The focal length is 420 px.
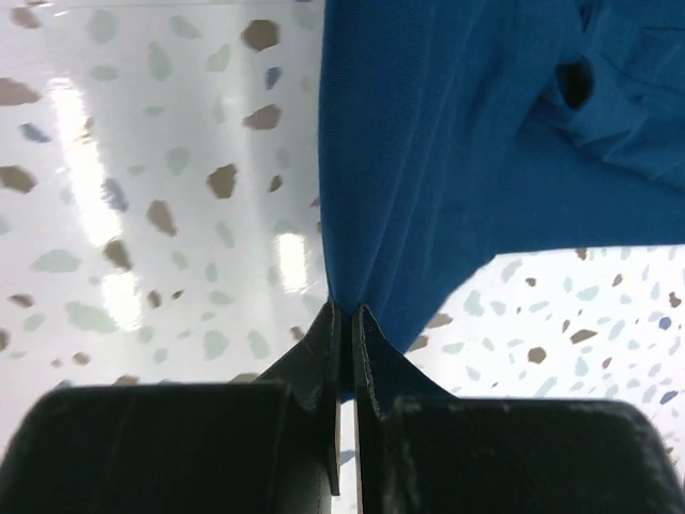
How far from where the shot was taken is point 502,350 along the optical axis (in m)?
0.326

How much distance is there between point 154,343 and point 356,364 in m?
0.196

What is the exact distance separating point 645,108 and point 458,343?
0.200m

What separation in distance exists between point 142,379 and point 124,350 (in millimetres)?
22

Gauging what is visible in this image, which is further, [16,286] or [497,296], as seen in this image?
[497,296]

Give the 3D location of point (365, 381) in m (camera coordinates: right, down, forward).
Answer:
(0.003, 0.023, 0.082)

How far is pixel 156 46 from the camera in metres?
0.203

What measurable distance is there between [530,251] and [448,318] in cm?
7.5

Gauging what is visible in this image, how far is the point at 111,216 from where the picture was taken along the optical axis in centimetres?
22.0

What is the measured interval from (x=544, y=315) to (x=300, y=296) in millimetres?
194

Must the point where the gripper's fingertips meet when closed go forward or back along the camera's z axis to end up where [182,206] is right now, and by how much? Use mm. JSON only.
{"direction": "forward", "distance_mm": 79}

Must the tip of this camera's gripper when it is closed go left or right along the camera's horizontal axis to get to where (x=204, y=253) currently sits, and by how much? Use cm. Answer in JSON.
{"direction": "left", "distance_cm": 8.2}

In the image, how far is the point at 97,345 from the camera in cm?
23.8

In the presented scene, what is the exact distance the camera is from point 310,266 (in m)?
0.260

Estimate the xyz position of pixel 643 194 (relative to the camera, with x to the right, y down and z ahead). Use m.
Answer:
(0.212, -0.050, 0.301)

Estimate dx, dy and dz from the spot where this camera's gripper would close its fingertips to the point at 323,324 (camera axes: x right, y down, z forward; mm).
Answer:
(-6, 0, -29)

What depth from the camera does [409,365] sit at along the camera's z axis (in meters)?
0.092

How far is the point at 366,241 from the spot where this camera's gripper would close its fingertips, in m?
0.027

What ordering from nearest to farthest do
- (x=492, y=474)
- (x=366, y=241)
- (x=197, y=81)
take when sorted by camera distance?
(x=492, y=474), (x=366, y=241), (x=197, y=81)

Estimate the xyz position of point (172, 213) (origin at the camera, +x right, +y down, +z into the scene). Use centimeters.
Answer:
(-9.7, -2.7, 22.8)

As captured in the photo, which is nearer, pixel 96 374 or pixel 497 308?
pixel 96 374

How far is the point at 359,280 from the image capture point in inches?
5.63

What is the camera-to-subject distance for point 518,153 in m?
0.267

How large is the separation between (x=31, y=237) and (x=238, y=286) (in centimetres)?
10.7

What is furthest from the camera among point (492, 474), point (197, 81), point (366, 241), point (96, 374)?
point (96, 374)

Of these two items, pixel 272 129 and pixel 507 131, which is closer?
pixel 272 129

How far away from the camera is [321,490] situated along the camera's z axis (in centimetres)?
6.7
